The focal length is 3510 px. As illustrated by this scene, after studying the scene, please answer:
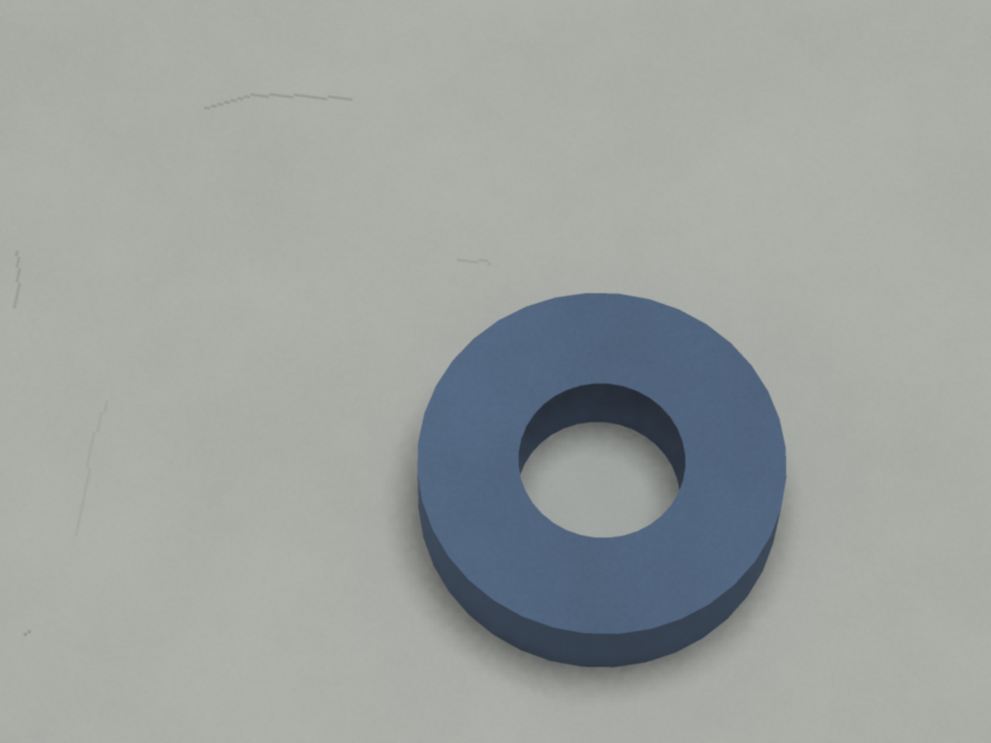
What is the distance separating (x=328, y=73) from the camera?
72.7 centimetres

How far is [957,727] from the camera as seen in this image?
0.671 metres

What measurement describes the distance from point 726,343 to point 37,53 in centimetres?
15.9

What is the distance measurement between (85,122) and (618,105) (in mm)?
110

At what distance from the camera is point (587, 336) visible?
68.2cm

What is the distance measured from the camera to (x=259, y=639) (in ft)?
2.219

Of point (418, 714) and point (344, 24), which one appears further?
point (344, 24)

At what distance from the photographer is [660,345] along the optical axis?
0.682 meters

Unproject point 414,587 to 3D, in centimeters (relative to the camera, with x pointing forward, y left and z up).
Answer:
(68.1, 1.6, -4.2)

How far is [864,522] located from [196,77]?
166 millimetres

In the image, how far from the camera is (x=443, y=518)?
0.667 metres

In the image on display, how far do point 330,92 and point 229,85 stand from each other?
0.021 metres

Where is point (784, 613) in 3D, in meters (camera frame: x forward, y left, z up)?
(0.680, -0.056, -0.047)

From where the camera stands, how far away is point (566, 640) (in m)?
0.663

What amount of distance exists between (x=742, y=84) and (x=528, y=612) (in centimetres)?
13.3

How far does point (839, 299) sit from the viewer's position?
70.7 cm

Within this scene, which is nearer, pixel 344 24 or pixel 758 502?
pixel 758 502

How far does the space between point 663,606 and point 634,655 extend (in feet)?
0.051

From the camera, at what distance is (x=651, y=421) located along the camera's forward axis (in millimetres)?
686

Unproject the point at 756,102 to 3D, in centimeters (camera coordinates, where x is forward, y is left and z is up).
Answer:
(72.5, -5.4, 5.5)
